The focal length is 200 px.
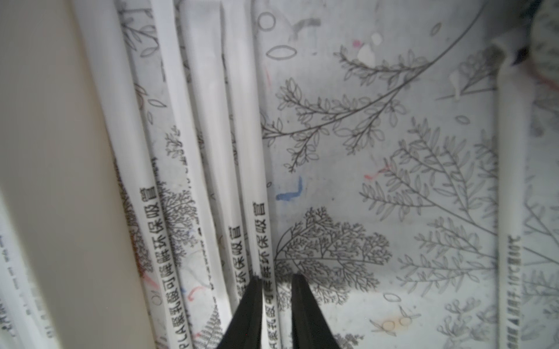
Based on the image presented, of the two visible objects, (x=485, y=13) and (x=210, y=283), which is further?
(x=210, y=283)

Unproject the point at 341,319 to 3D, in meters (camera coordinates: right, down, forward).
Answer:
(0.035, 0.072, 0.105)

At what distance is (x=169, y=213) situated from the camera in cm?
9.6

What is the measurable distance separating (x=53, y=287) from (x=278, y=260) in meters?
0.08

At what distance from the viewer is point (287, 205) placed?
0.296ft

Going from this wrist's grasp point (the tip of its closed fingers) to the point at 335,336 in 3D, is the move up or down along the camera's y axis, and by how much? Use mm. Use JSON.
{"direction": "down", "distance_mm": 33}

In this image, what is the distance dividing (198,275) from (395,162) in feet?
0.35

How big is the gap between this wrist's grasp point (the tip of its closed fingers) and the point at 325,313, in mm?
33

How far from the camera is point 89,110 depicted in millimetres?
75

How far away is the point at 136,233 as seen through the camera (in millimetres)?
100

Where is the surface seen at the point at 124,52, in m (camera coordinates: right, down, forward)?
(-0.060, -0.045, 0.077)

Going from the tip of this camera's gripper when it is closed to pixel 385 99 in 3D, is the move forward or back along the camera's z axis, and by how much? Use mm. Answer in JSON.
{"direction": "back", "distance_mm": 19}

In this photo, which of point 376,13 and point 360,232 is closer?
point 376,13

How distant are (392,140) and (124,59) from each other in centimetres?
11.1

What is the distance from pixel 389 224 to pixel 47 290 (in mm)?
126

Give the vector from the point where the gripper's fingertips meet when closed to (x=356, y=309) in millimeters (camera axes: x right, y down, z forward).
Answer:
(41, 16, 8)

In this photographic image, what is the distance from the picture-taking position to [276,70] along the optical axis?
76 millimetres

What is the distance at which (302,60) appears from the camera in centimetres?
7.5

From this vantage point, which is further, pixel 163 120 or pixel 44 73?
pixel 163 120

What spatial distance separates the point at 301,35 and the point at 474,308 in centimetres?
14.5

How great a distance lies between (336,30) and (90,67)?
0.10m

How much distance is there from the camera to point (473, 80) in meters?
0.07

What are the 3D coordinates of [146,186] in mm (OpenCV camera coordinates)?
(-57, 5, 86)

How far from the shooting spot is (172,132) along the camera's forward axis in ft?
0.28

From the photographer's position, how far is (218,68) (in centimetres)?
7.6
